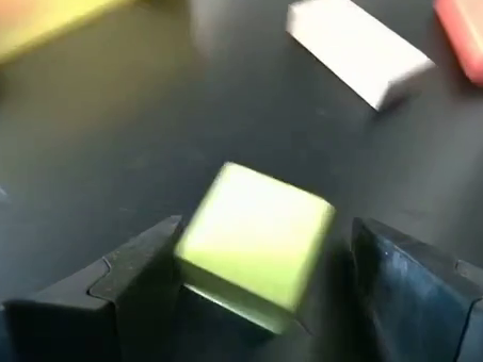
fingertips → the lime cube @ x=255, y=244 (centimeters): 2.3
